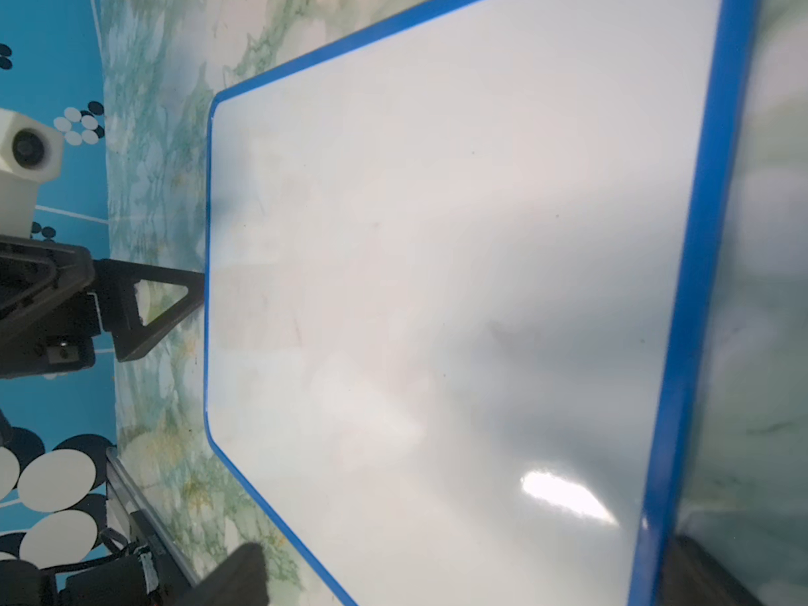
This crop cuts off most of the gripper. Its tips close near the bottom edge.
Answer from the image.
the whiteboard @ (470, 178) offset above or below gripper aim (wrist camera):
6.3 cm up
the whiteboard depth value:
13.0 cm
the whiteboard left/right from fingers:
0.5 cm right
